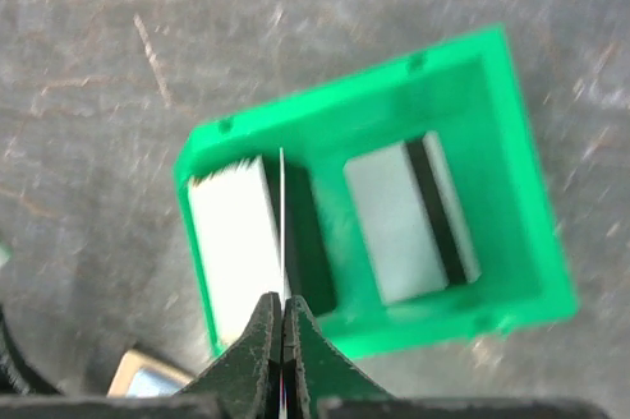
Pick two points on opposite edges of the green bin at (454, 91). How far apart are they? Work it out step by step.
True size ≈ 12.1 cm
Opposite edges: (329, 83), (401, 348)
Size in the image = √((401 − 329)² + (348 − 83)²) = 275 px
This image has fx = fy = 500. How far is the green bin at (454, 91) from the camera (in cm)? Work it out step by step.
Depth = focal length × true size / size in the image = 500 × 12.1 / 275 = 22.0 cm
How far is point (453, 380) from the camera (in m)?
0.279
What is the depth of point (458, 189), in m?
0.278
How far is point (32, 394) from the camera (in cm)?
27.6
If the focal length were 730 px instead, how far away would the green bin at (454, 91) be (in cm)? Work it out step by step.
Depth = focal length × true size / size in the image = 730 × 12.1 / 275 = 32.1 cm
